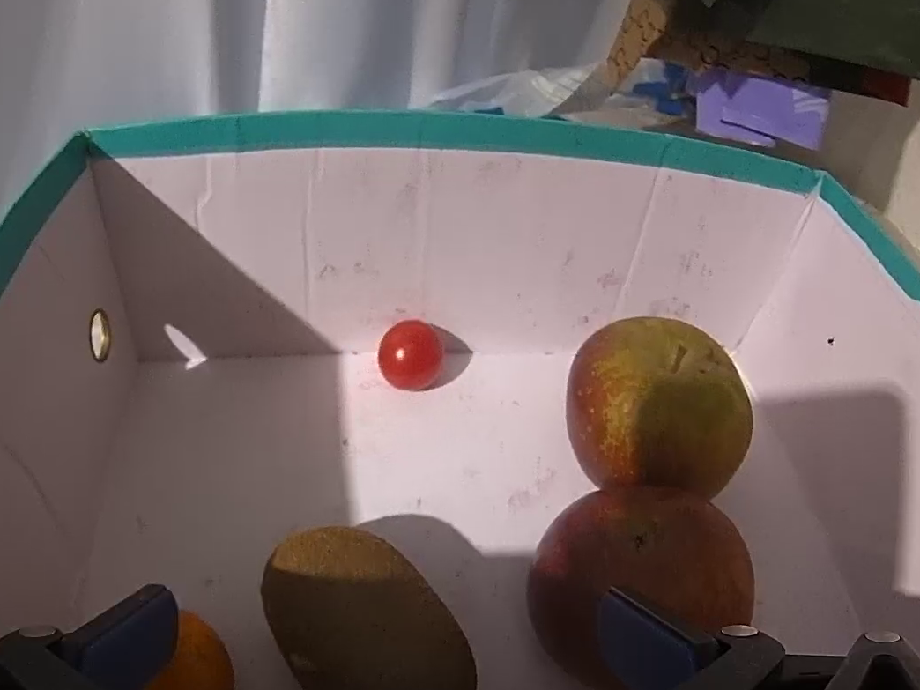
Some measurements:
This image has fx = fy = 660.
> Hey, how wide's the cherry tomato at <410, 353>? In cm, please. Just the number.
2.6
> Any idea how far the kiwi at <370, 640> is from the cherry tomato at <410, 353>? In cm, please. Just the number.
12.5
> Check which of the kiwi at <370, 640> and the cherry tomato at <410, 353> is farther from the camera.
cherry tomato
